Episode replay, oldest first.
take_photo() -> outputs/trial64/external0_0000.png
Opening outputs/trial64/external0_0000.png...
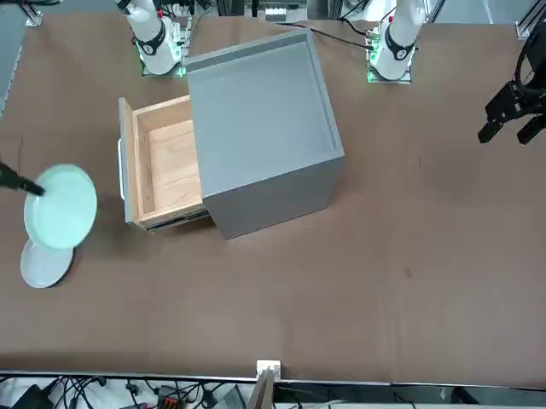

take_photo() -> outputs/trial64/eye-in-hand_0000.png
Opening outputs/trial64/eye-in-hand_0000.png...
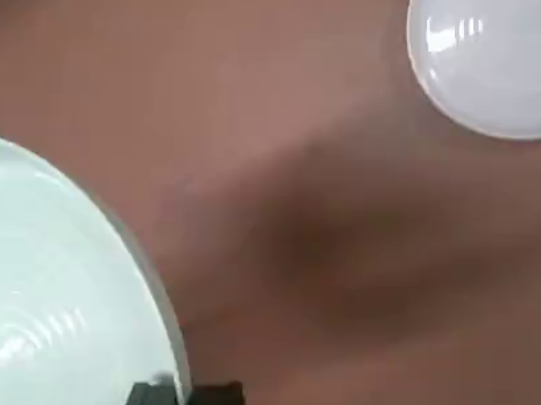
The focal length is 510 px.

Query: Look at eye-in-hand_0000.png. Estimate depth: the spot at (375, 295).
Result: Roughly 486 mm from the viewpoint.
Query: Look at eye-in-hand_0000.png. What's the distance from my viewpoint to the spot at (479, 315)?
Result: Somewhere near 465 mm.
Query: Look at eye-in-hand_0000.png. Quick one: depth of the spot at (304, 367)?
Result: About 514 mm from the camera.
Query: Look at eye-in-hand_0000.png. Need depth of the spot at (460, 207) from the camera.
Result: Approximately 458 mm.
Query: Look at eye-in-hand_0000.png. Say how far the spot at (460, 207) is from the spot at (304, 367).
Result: Around 215 mm, point to point.
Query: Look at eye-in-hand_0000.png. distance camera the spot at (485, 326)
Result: It's roughly 464 mm from the lens.
